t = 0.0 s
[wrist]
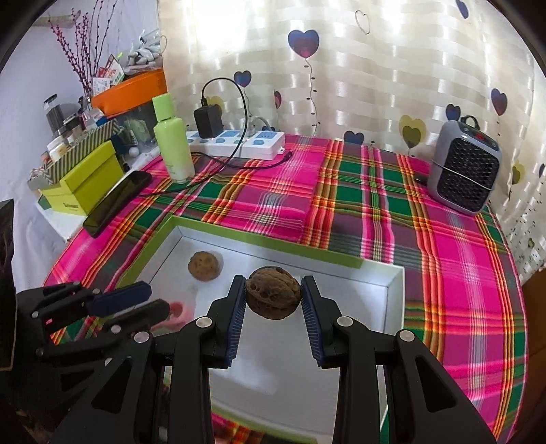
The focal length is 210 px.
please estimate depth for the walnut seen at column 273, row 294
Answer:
10.2 cm
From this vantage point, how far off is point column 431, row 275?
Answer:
17.5 cm
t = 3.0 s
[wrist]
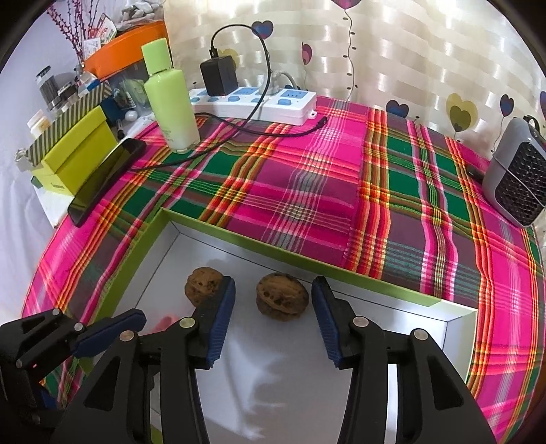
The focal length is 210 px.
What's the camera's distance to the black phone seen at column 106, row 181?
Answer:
21.9 cm
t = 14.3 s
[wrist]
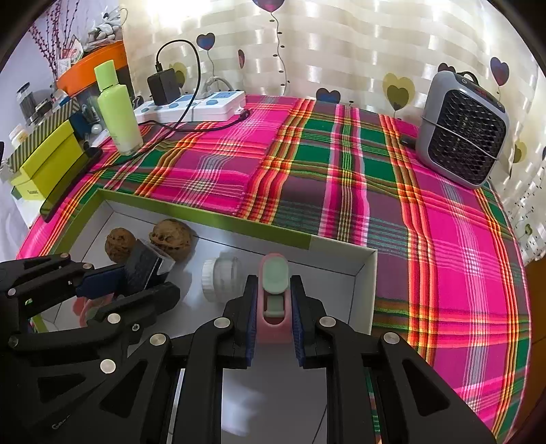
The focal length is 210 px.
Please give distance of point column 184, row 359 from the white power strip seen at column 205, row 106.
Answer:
31.3 cm
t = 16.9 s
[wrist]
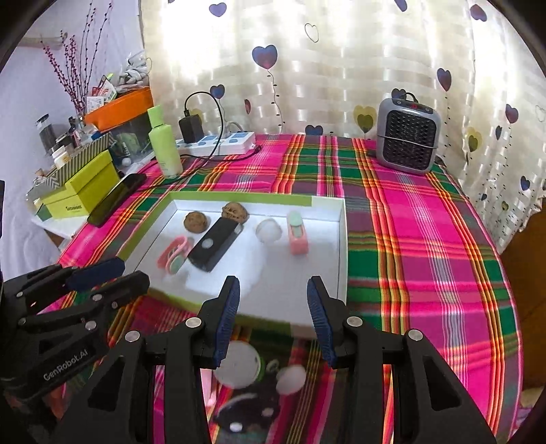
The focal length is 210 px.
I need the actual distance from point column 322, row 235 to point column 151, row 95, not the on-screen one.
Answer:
60.3 cm
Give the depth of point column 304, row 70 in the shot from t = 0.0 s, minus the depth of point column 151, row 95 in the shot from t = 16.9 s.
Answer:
-11.3 cm
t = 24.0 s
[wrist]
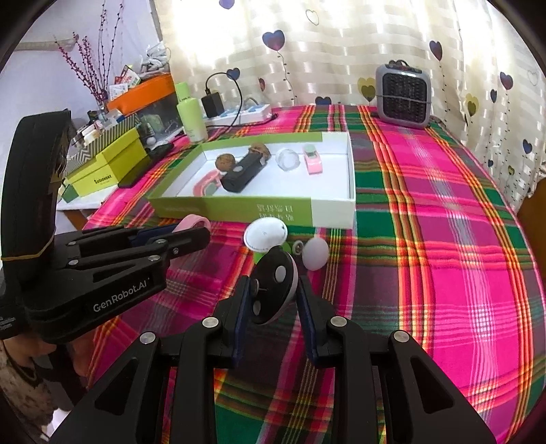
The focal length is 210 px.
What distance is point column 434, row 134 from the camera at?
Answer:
30.2 cm
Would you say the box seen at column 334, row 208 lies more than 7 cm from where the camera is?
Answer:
Yes
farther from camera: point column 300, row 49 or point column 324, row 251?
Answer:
Point column 300, row 49
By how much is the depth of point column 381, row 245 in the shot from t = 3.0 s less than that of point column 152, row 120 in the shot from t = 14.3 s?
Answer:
14.9 cm
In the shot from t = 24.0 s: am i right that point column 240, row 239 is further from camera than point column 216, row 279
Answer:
Yes
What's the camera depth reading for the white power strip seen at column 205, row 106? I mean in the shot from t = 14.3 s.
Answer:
26.3 cm
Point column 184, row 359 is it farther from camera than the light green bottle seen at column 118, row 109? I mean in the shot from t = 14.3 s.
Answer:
No
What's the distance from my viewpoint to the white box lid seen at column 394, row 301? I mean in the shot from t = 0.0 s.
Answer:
14.7 cm
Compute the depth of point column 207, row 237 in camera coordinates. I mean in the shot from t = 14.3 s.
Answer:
14.5 cm
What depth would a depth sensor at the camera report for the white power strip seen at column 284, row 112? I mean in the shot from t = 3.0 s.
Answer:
24.2 cm
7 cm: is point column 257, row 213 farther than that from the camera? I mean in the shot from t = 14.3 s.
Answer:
Yes
